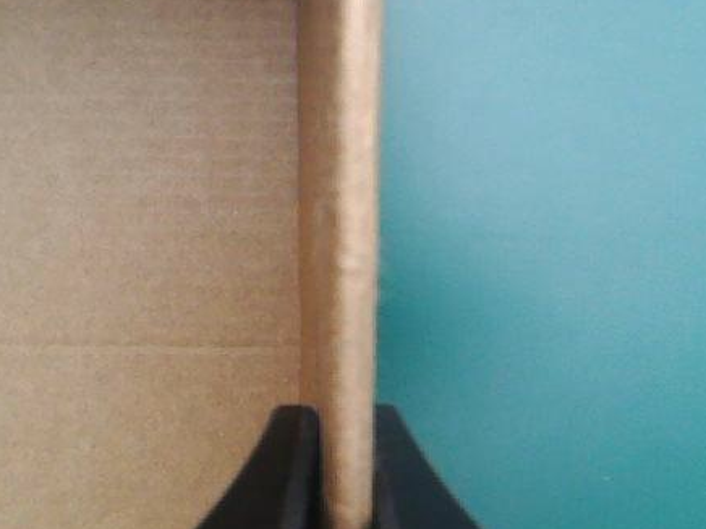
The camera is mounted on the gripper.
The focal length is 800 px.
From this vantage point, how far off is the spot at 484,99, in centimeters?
19
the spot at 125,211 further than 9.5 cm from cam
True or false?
true
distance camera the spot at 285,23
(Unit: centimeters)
16
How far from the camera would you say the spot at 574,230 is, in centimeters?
20
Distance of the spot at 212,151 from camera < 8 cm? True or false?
false
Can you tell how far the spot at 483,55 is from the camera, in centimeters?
19
